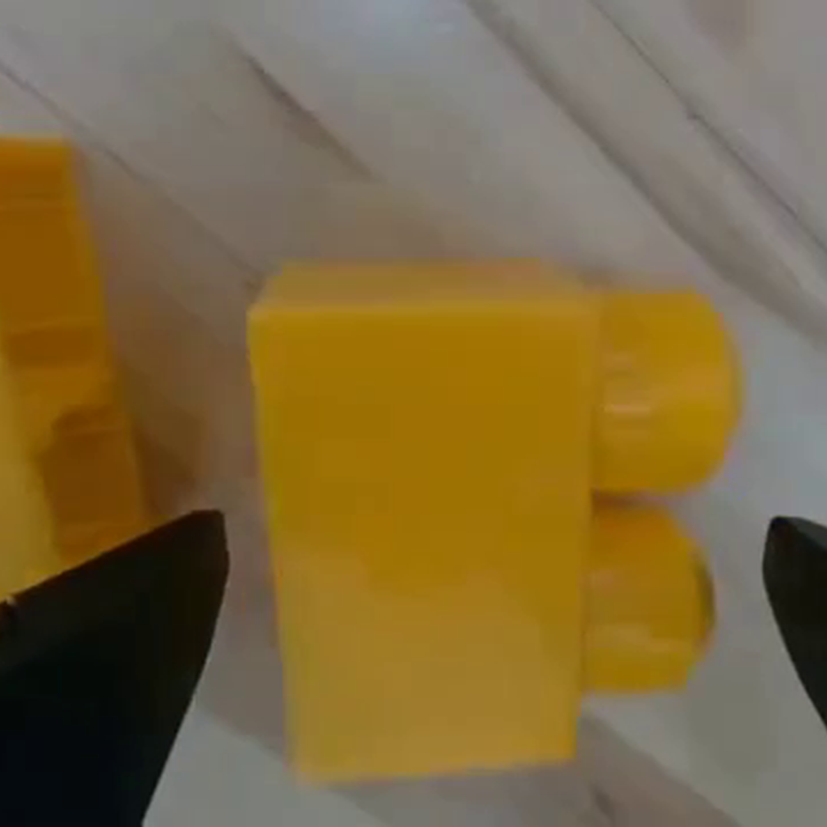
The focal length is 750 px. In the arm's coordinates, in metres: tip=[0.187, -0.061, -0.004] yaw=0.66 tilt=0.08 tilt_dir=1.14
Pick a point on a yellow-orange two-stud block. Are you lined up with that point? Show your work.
Yellow-orange two-stud block: at (483, 391)
Going straight down, the gripper lands at: (501, 543)
Error right in the picture ≈ -0.006 m
Error up in the picture ≈ 0.028 m
Picture right, in the arm's axes = (cos(yaw), sin(yaw)) = (cos(0.66), sin(0.66)) = (0.790, 0.613)
Picture up, in the arm's axes = (-sin(yaw), cos(yaw)) = (-0.613, 0.790)
Move = error right · picture right + error up · picture up = -0.006 · (0.790, 0.613) + 0.028 · (-0.613, 0.790) = (-0.022, 0.018) m
Goal = tip + move = (0.187, -0.061) + (-0.022, 0.018) = (0.165, -0.043) m
Length of the move = √((-0.022)² + 0.018²) = 0.028 m
Lined up (within 0.02 m)? 0.028 ≥ 0.02, so no
